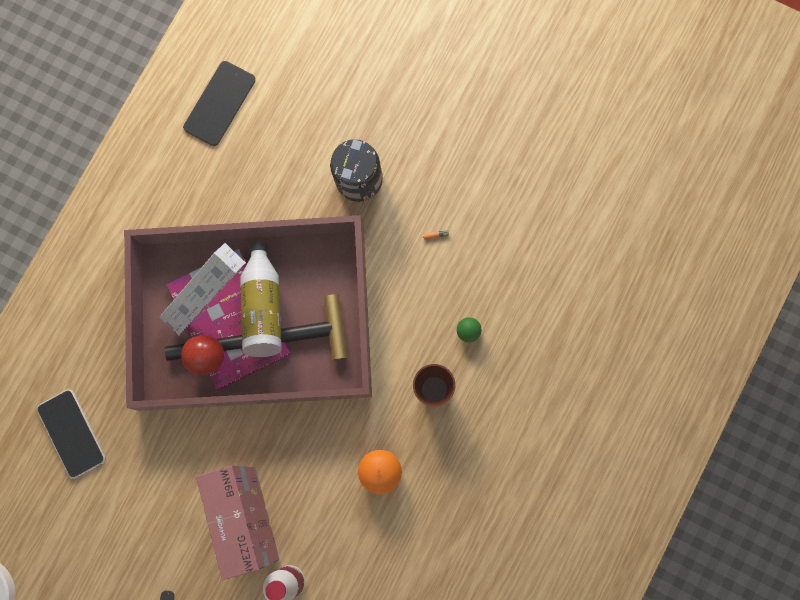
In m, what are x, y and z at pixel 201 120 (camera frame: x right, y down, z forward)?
(-0.353, -0.319, 1.915)

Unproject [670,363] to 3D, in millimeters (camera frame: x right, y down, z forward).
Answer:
(457, 107, 1820)

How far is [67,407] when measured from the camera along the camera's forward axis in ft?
6.03

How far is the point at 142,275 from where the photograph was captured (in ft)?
6.16

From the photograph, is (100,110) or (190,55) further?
(100,110)

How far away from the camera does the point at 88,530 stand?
71.33 inches

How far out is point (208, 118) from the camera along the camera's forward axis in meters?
1.92

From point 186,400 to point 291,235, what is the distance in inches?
13.38

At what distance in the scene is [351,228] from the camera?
185.2 centimetres

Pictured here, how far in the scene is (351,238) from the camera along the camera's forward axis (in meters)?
1.87

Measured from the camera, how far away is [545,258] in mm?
1858

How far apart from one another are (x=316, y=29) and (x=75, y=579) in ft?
3.42

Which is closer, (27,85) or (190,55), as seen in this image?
(190,55)

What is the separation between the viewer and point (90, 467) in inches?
71.69

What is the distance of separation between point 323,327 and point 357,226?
181 mm

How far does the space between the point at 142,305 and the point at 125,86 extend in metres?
1.22

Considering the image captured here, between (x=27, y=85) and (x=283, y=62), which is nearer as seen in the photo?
(x=283, y=62)
